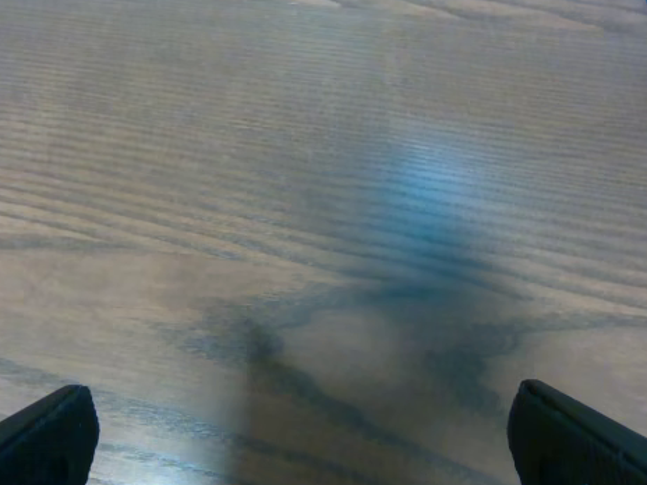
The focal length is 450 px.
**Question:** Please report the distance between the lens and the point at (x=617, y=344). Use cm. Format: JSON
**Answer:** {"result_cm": 20.0}

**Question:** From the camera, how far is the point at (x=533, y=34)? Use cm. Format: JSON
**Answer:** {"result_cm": 28.0}

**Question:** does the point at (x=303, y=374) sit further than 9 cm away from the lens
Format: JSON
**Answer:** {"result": true}

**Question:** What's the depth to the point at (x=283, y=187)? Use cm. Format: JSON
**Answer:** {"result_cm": 22.8}

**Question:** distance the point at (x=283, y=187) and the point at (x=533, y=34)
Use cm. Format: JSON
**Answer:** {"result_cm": 18.4}

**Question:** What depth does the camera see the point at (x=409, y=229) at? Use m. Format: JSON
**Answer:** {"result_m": 0.220}

